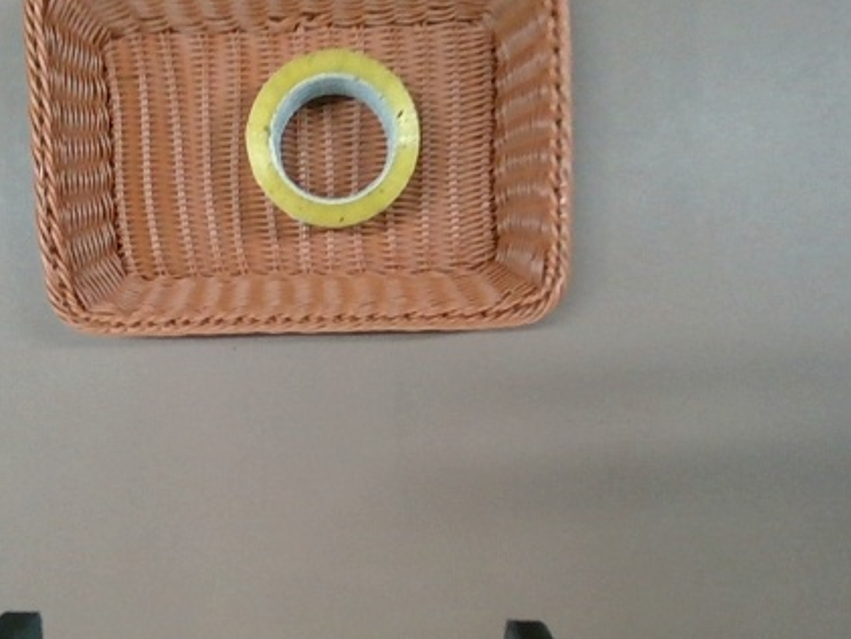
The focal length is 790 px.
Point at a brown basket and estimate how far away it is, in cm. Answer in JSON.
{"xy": [152, 39], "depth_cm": 54.7}
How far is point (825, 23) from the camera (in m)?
0.55
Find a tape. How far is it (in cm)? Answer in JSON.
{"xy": [328, 73], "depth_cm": 49.9}
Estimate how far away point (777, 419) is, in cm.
58.1
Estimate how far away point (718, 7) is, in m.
0.55
